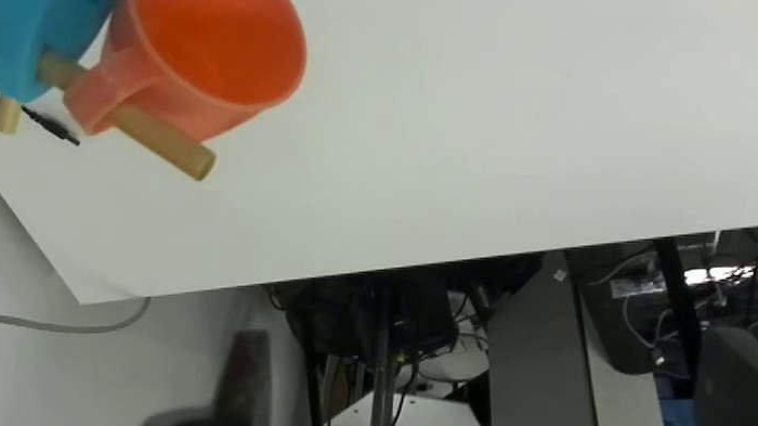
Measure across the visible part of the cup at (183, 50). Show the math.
Actual size ≈ 5.4 cm
Edge pixels: (112, 14), (281, 101)
Apparent size = √((281 − 112)² + (101 − 14)²) = 190 px
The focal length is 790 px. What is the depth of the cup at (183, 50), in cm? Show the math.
Depth = focal length × actual size ÷ apparent size = 790 × 5.4 ÷ 190 = 22.5 cm
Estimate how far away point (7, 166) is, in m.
0.67
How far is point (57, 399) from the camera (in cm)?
85.4
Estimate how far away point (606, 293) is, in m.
1.18
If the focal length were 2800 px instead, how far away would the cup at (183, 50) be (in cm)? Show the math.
Depth = focal length × actual size ÷ apparent size = 2800 × 5.4 ÷ 190 = 79.6 cm
